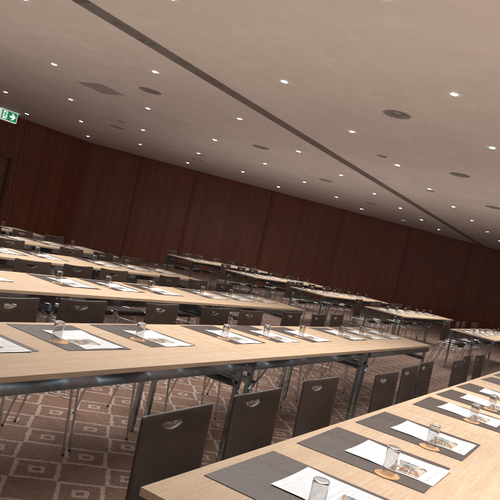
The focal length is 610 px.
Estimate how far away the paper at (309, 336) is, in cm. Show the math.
Endpoints: (285, 330), (327, 342)
True size ≈ 44.3 cm
Apparent size = √((327 − 285)² + (342 − 330)²) = 44 px
Distance from the camera = focal length × true size / apparent size = 610 × 44.3 / 44 = 614.2 cm
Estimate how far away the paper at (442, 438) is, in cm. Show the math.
Endpoints: (397, 424), (471, 450)
True size ≈ 41.5 cm
Apparent size = √((471 − 397)² + (450 − 424)²) = 78 px
Distance from the camera = focal length × true size / apparent size = 610 × 41.5 / 78 = 324.6 cm
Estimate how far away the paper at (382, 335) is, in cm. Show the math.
Endpoints: (365, 333), (399, 338)
True size ≈ 46.8 cm
Apparent size = √((399 − 365)² + (338 − 333)²) = 34 px
Distance from the camera = focal length × true size / apparent size = 610 × 46.8 / 34 = 839.6 cm
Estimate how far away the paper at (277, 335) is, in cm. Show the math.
Endpoints: (251, 329), (296, 342)
True size ≈ 43.6 cm
Apparent size = √((296 − 251)² + (342 − 329)²) = 47 px
Distance from the camera = focal length × true size / apparent size = 610 × 43.6 / 47 = 565.9 cm
